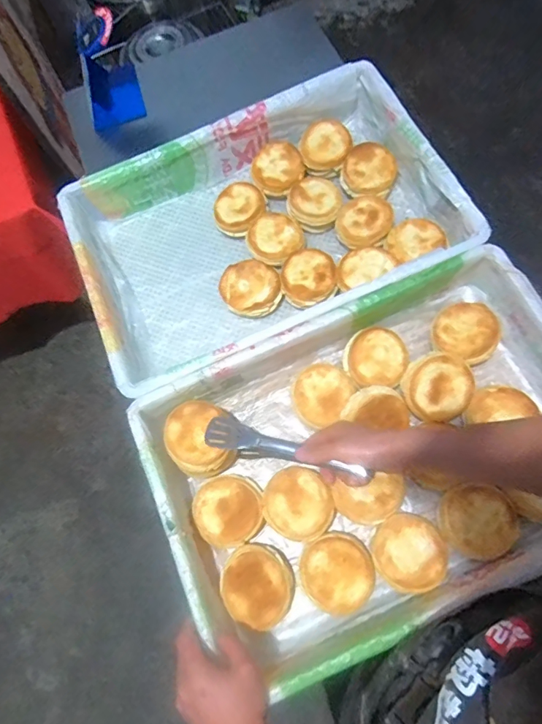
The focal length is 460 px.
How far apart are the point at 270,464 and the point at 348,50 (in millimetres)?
2275

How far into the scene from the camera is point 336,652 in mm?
552

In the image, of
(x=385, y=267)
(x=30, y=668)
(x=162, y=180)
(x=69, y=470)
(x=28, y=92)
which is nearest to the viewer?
(x=385, y=267)

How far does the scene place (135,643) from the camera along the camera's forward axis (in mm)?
1461

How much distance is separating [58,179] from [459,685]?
127.9 centimetres

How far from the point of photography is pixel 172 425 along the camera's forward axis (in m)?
0.659

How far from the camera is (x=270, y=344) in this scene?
26.02 inches

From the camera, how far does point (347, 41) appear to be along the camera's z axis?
2197 mm

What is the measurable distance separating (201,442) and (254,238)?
376mm

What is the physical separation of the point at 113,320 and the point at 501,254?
0.601 meters

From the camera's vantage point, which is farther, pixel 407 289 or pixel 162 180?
pixel 162 180

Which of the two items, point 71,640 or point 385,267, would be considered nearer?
point 385,267

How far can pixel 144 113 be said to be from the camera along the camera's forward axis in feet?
3.355

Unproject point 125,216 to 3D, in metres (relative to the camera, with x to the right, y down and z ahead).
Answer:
(-0.287, -0.287, 0.902)

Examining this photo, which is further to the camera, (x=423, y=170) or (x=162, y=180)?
(x=162, y=180)

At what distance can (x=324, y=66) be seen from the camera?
99.6 cm

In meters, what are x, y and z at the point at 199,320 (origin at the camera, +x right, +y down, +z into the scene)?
(-0.129, -0.074, 0.819)

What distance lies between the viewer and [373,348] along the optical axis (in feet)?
2.338

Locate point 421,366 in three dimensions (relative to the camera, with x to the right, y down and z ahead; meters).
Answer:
(0.220, 0.007, 0.668)

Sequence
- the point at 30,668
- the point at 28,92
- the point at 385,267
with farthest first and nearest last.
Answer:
the point at 30,668, the point at 28,92, the point at 385,267

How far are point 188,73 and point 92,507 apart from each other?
1.358 meters

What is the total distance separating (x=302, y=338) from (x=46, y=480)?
1352 mm

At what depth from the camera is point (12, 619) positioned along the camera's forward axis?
4.770ft
